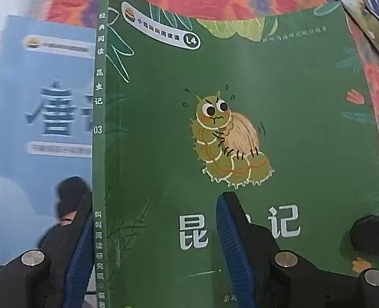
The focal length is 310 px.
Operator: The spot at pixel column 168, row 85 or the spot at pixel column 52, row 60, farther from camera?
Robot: The spot at pixel column 52, row 60
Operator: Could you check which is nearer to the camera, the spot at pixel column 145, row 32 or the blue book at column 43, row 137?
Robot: The spot at pixel column 145, row 32
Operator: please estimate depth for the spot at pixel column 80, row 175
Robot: Approximately 17 centimeters
